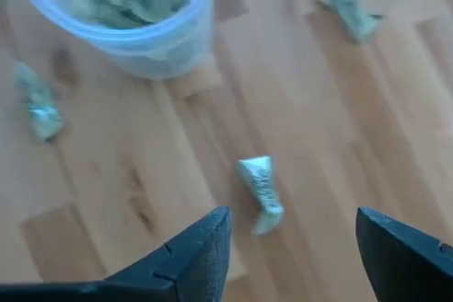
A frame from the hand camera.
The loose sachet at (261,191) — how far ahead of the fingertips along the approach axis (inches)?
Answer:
4.3
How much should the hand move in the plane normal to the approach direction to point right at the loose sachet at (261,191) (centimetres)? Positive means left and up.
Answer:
1.7, -4.2
